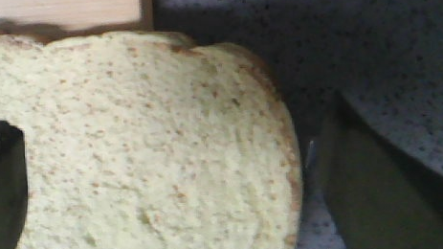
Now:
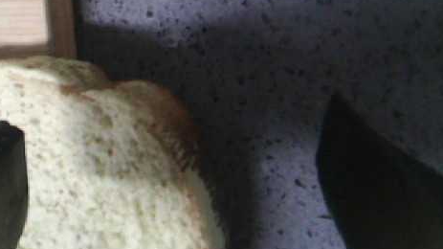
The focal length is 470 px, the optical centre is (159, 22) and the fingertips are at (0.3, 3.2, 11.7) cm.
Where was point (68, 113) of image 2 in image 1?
[178, 66]
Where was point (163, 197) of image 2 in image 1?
[259, 124]
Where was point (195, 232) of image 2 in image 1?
[287, 147]
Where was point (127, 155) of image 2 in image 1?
[229, 94]
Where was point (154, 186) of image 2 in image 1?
[252, 116]
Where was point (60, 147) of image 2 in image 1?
[169, 95]
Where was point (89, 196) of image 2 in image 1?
[194, 133]
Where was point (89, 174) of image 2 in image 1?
[195, 114]
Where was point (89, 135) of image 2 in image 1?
[196, 82]
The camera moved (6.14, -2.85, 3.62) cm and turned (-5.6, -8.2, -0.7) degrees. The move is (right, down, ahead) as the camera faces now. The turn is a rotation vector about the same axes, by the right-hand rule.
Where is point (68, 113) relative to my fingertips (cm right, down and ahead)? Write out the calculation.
Same point in image 1: (178, 66)
Lens distortion: small
Without the rotation = (178, 66) rotated by (5.6, 8.2, 0.7) degrees = (246, 21)
Disparity in x = 246 − 68 = 178 px
Pixels from centre = 246 − 159 = 87 px
Depth = (focal length × move right − pixels from centre × move ahead) ÷ disparity = (470 × 6.14 − 87 × 3.62) ÷ 178 = (2885.8 − 314.94) ÷ 178 = 2570.86 ÷ 178 = 14.4 cm
Right of the camera = (x − centre x) × depth ÷ focal length = (68 − 159) × 14.4 ÷ 470 = -2.8 cm
Down from the camera = (y − centre y) × depth ÷ focal length = (113 − 22) × 14.4 ÷ 470 = 2.8 cm
From the fingertips = (right, down, depth) − fingertips = (-2.8, 2.8, 14.4) − (0.3, 3.2, 11.7) = (-3.1, -0.4, 2.7) cm
Between the fingers? no
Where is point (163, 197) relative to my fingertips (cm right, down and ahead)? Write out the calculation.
Same point in image 1: (259, 124)
Lens distortion: small
Without the rotation = (259, 124) rotated by (5.6, 8.2, 0.7) degrees = (329, 82)
Disparity in x = 329 − 163 = 166 px
Pixels from centre = 329 − 159 = 170 px
Depth = (focal length × move right − pixels from centre × move ahead) ÷ disparity = (470 × 6.14 − 170 × 3.62) ÷ 166 = (2885.8 − 615.4) ÷ 166 = 2270.4 ÷ 166 = 13.7 cm
Right of the camera = (x − centre x) × depth ÷ focal length = (163 − 159) × 13.7 ÷ 470 = 0.1 cm
Down from the camera = (y − centre y) × depth ÷ focal length = (197 − 22) × 13.7 ÷ 470 = 5.1 cm
From the fingertips = (right, down, depth) − fingertips = (0.1, 5.1, 13.7) − (0.3, 3.2, 11.7) = (-0.2, 1.9, 2.0) cm
Between the fingers? no
